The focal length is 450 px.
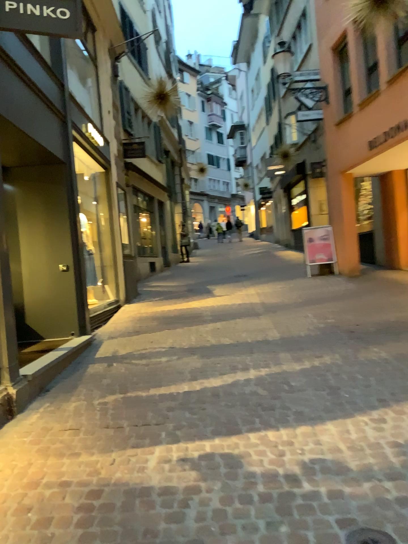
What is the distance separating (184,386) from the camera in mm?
3836

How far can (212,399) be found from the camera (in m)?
3.50

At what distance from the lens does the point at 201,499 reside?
7.19 feet

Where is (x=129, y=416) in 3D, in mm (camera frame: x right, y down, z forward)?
(-534, 1094, 3264)

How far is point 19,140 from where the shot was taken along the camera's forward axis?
464cm

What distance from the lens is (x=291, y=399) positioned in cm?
337

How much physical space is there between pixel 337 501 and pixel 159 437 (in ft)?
3.96

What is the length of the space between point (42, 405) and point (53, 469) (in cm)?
108

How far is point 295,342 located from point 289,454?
2.51m

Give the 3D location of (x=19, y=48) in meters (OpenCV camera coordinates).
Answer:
(-1.76, -2.08, 4.30)

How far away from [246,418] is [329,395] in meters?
0.71

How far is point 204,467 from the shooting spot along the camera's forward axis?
249cm

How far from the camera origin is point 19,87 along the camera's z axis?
14.0 ft

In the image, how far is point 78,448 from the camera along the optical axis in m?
2.81

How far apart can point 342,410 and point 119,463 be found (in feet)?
5.04

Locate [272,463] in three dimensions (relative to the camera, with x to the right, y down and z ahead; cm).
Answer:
(38, 109, 248)

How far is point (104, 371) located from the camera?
4.38 meters
